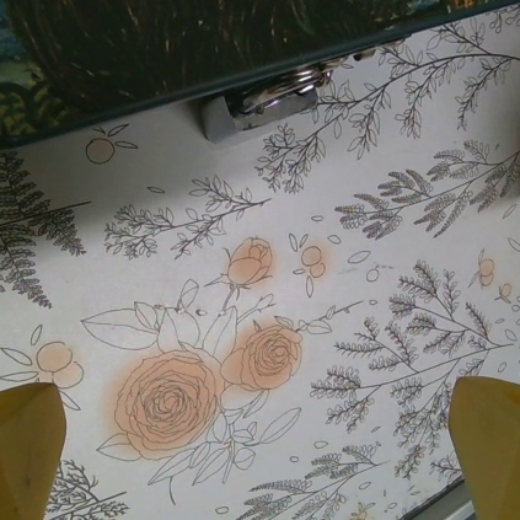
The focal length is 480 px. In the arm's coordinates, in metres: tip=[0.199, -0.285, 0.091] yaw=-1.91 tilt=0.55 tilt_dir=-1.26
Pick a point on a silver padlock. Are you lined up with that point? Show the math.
Silver padlock: at (262, 102)
Going straight down, the gripper lands at: (154, 302)
Gap right in the image ≈ 0.026 m
Gap up in the image ≈ 0.063 m
Image right, in the arm's axes = (cos(yaw), sin(yaw)) = (cos(-1.91), sin(-1.91)) = (-0.333, -0.943)
Image up, in the arm's axes = (-sin(yaw), cos(yaw)) = (0.943, -0.333)
Move = gap right × image right + gap up × image up = 0.026 × (-0.333, -0.943) + 0.063 × (0.943, -0.333) = (0.051, -0.045) m
Goal = tip + move = (0.199, -0.285) + (0.051, -0.045) = (0.250, -0.330) m
Distance to move = √(0.051² + (-0.045)²) = 0.068 m
Lined up (within 0.02 m)? 0.068 ≥ 0.02, so no
